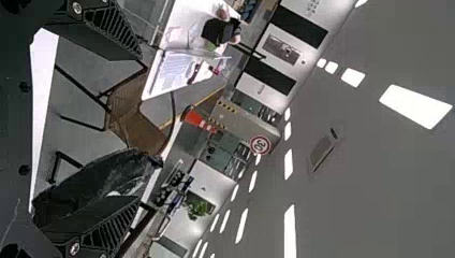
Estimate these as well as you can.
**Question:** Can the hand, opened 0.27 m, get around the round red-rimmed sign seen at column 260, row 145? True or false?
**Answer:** False.

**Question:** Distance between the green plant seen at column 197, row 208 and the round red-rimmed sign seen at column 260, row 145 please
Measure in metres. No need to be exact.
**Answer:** Roughly 5.6 m.

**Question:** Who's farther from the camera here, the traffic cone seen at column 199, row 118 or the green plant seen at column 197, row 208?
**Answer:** The green plant.

